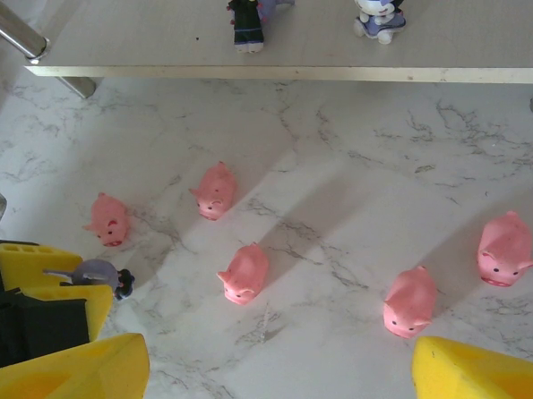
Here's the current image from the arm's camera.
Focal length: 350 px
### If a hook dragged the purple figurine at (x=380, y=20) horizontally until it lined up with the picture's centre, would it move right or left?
left

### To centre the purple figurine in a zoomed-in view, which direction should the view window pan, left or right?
right

